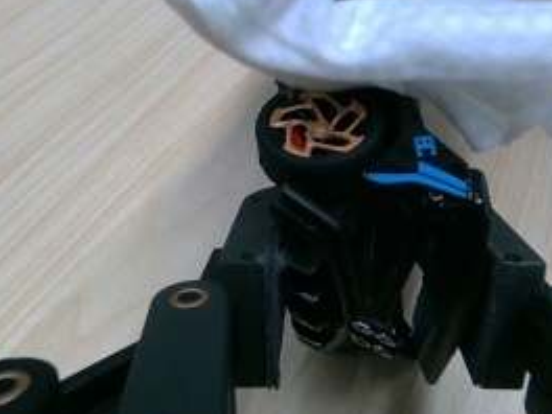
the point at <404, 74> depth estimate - 6.5 cm
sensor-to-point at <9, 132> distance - 19.1 cm
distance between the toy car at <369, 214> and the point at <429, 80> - 2.4 cm
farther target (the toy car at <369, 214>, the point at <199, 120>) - the point at <199, 120>
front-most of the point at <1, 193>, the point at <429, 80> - the point at <429, 80>
